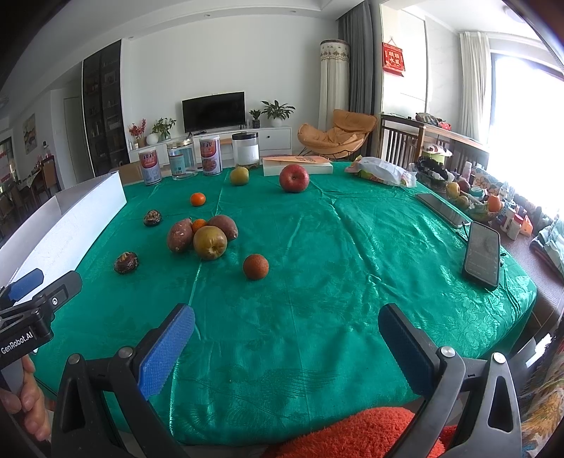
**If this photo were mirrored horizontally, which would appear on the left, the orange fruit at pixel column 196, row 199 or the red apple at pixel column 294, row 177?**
the red apple

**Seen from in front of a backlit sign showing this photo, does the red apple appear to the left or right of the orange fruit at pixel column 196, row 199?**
right

